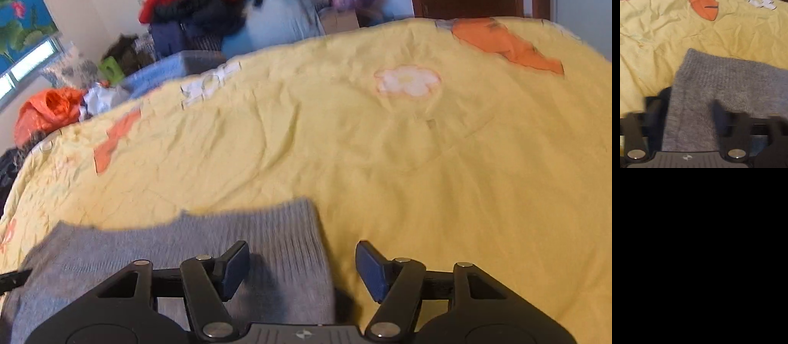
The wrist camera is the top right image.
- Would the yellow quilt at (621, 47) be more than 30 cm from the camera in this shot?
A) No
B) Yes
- A)
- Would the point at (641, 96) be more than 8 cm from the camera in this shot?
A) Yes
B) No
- A)
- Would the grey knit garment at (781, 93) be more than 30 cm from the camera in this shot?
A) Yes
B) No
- B)
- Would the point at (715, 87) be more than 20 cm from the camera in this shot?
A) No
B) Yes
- A)
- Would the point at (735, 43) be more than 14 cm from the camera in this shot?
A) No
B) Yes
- B)
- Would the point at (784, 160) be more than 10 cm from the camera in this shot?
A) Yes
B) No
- B)
